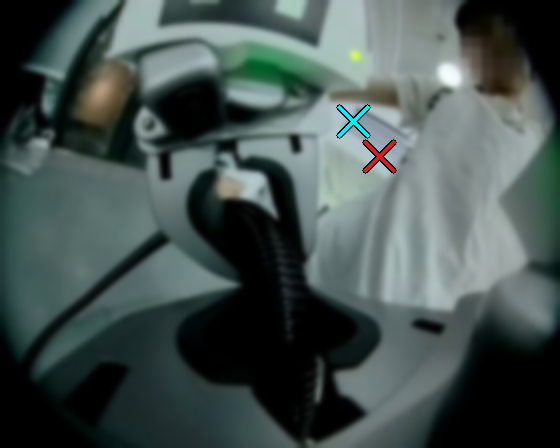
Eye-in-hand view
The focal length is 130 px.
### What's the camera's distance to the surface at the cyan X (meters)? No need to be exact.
2.5m

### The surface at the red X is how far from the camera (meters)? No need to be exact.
2.3m

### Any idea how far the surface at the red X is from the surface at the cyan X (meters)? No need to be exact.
1.1m

